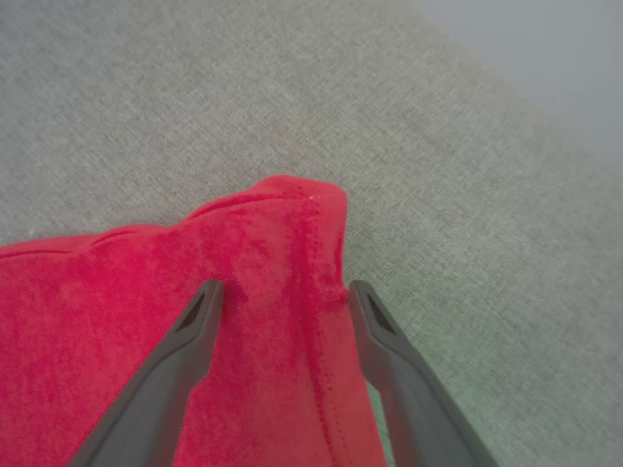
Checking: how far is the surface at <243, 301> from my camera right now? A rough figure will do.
4 inches
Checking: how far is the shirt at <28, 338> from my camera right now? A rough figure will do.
4 inches
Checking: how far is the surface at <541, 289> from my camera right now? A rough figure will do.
6 inches
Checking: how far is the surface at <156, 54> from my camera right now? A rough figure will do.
6 inches
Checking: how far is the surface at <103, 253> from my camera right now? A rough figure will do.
4 inches
